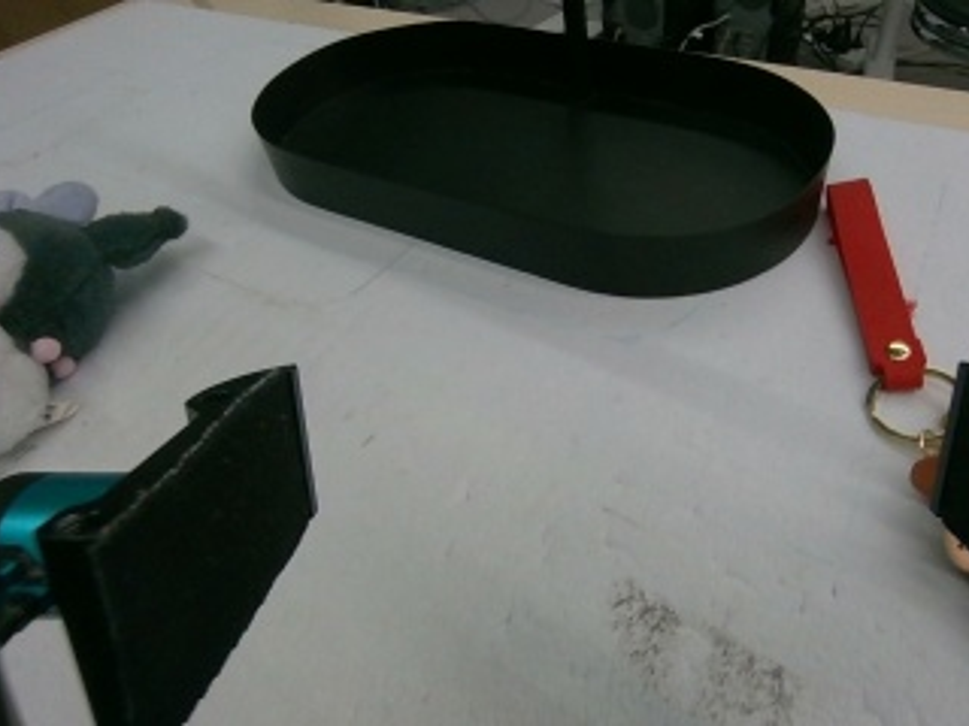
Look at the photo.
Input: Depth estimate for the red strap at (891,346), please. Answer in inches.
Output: 8.7 inches
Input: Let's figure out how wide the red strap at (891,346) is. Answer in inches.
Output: 0.7 inches
